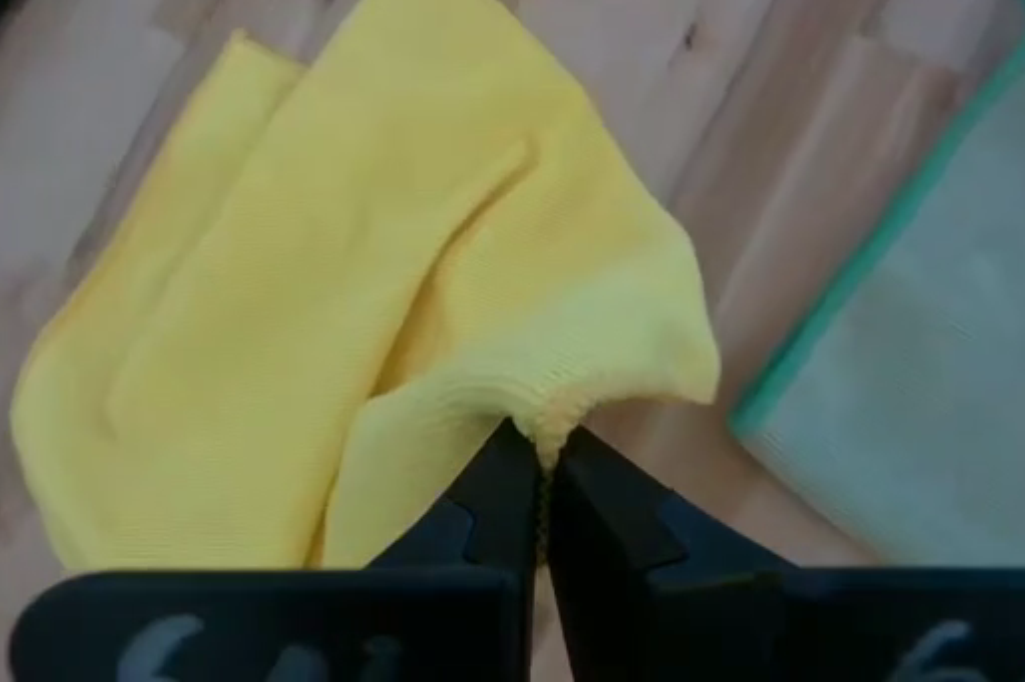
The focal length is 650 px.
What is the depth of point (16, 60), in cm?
30.5
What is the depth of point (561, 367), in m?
0.109
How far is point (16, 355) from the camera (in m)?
0.291
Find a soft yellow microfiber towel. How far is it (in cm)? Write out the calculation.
Pixel: (367, 306)
Opposite edges: (13, 435), (619, 149)
Apparent size = √((619 − 13)² + (435 − 149)²) = 670 px
Actual size ≈ 26.9 cm
Depth = focal length × actual size / apparent size = 650 × 26.9 / 670 = 26.1 cm
